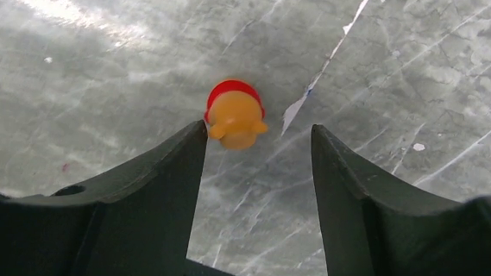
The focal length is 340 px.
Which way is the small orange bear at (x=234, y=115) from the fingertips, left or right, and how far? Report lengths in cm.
0.9 cm to the left
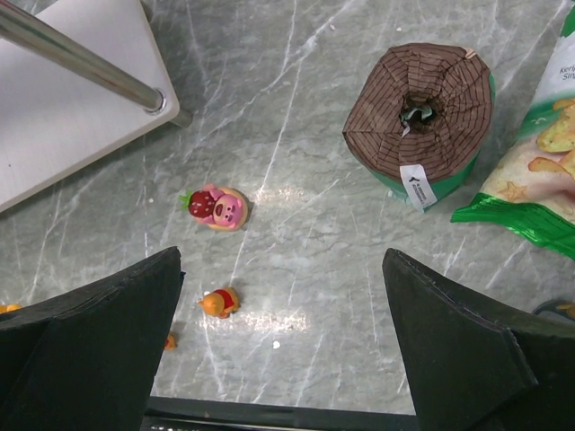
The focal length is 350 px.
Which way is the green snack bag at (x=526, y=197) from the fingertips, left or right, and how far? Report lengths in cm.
20.2 cm to the right
